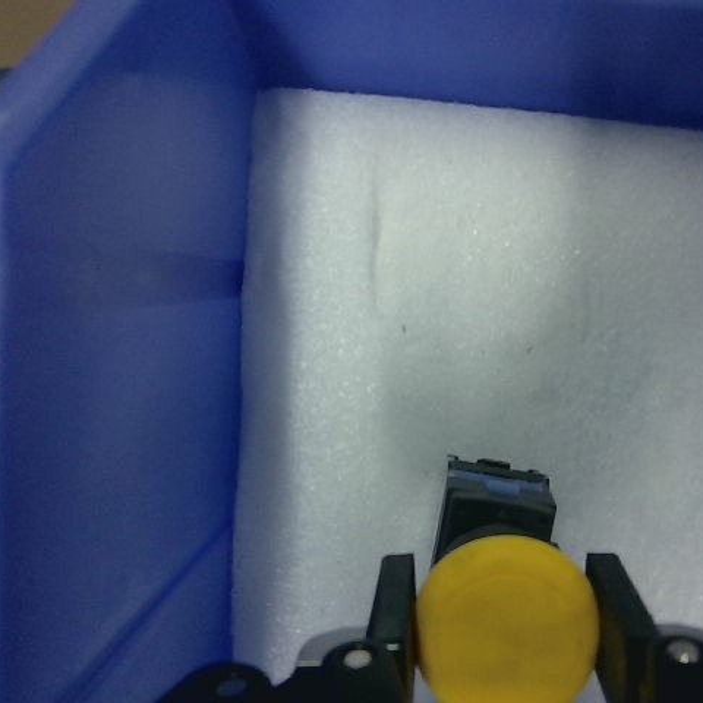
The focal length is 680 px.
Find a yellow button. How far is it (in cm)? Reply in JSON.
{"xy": [506, 607], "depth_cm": 13.6}
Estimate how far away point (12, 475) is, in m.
0.109
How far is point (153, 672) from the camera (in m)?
0.166
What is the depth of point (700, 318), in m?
0.208
